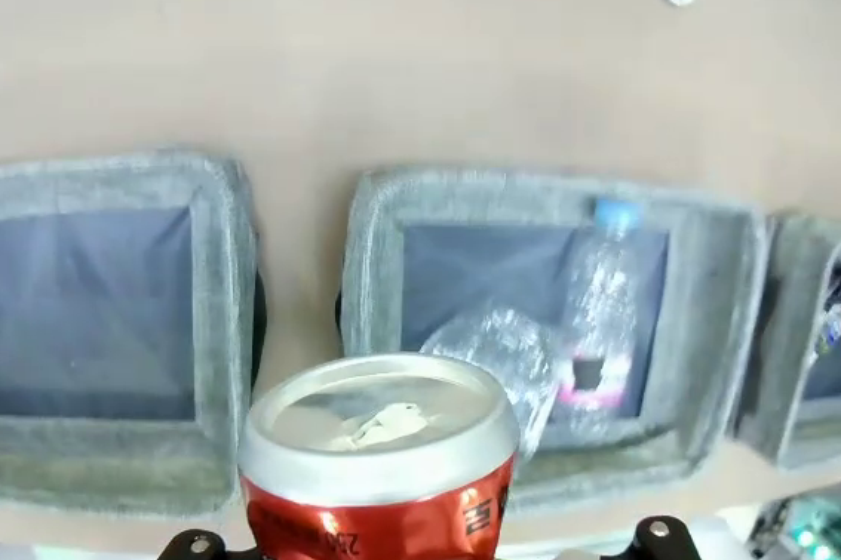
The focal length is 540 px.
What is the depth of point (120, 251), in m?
0.33
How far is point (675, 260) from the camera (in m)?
0.38
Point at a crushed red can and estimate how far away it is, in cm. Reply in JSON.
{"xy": [376, 460], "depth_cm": 9.1}
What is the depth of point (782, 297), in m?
0.37
